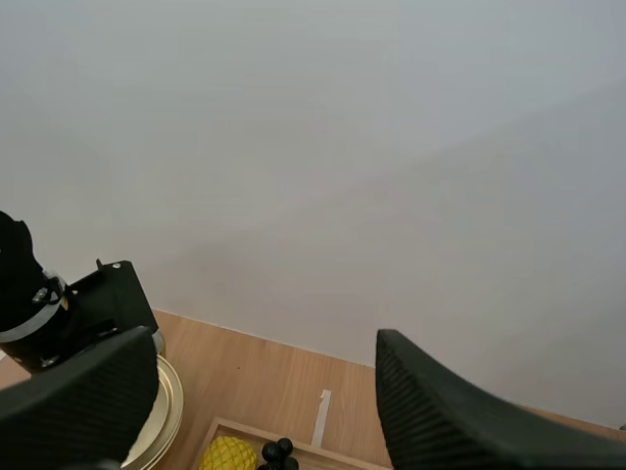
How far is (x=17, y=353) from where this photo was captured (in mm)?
296

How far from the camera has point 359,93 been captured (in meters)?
0.360

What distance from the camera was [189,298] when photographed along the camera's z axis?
59.4 centimetres

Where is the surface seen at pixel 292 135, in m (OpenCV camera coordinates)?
(-0.021, -0.100, 0.399)

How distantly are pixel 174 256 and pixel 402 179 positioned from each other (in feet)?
1.082

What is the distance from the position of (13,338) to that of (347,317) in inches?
14.60

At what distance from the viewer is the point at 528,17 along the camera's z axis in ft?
0.984

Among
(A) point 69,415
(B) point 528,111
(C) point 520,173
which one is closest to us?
(A) point 69,415

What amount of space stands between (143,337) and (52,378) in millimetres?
28

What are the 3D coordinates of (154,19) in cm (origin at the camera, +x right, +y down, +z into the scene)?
(-14.5, -19.7, 35.9)

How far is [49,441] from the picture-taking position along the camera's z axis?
7.1 centimetres

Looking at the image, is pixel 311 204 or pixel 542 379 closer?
pixel 311 204

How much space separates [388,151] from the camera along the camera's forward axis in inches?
15.28

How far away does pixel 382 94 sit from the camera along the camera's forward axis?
0.357 m

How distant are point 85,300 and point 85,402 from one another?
0.302 metres

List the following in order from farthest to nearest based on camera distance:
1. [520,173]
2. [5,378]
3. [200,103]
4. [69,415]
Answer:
[5,378] > [200,103] > [520,173] > [69,415]

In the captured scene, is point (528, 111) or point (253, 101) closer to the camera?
point (528, 111)

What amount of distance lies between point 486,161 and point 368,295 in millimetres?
221

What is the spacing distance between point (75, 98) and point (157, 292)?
0.971 feet

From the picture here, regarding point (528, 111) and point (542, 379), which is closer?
point (528, 111)

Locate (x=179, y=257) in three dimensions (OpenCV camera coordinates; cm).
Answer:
(-18.5, 3.2, 54.5)

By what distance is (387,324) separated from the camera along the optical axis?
20.94 inches

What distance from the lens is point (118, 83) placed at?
40.6 cm
